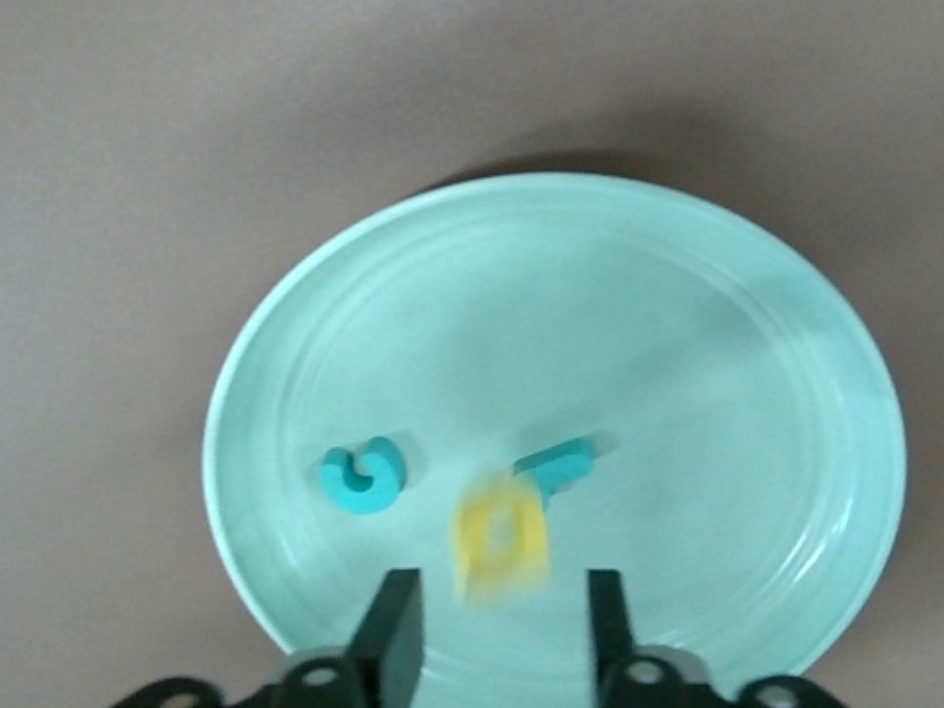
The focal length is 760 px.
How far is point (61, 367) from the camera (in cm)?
22.7
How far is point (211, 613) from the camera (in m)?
0.26
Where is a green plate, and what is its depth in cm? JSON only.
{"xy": [740, 340], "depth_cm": 21.3}
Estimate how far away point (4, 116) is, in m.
0.20
